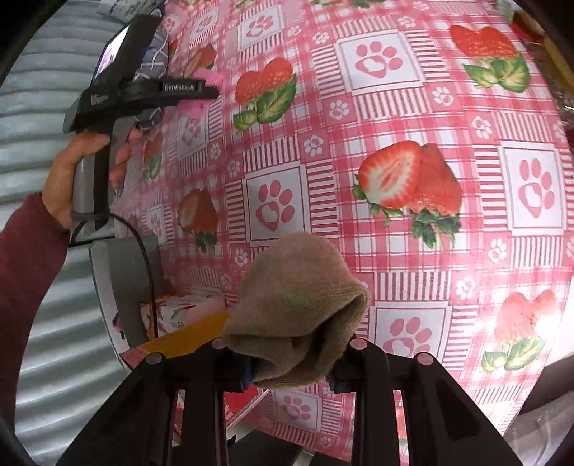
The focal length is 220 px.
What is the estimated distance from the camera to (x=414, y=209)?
0.147 metres

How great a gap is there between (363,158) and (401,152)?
0.104 feet

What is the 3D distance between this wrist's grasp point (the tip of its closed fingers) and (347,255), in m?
0.074

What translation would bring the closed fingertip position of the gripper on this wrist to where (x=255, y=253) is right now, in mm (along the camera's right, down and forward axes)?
(-36, -28, 96)

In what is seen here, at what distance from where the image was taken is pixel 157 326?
24.6 centimetres

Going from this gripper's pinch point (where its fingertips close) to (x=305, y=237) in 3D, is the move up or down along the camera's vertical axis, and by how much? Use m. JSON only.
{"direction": "up", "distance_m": 0.039}

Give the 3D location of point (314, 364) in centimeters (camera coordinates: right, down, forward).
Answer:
(0.9, 4.4, 7.2)

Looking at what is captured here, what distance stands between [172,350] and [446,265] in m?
0.232

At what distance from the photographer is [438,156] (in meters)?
0.130

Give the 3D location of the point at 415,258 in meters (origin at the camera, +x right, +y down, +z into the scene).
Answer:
(0.098, 0.011, 0.151)

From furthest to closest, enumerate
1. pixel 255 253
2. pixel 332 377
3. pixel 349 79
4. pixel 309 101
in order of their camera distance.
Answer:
pixel 255 253 → pixel 309 101 → pixel 349 79 → pixel 332 377

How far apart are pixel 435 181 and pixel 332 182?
0.280 feet

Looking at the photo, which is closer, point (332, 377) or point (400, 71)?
point (332, 377)

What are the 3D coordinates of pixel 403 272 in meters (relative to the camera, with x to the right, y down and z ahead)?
(0.090, 0.022, 0.157)

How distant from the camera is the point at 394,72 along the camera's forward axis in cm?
13.0

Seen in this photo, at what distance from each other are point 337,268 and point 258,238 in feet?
0.514

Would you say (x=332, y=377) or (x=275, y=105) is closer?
(x=332, y=377)

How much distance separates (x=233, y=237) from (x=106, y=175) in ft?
0.501

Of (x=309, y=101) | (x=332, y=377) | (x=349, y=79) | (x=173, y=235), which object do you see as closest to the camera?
(x=332, y=377)

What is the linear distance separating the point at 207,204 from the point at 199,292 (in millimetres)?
123

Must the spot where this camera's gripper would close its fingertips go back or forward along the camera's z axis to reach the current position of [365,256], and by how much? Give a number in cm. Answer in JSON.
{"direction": "forward", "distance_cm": 4.2}

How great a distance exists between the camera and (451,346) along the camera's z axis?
13.9 cm

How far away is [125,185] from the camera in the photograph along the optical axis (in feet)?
1.280

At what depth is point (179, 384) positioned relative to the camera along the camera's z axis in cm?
6.3

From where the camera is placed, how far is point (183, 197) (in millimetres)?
276

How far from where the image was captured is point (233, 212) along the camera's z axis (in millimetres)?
234
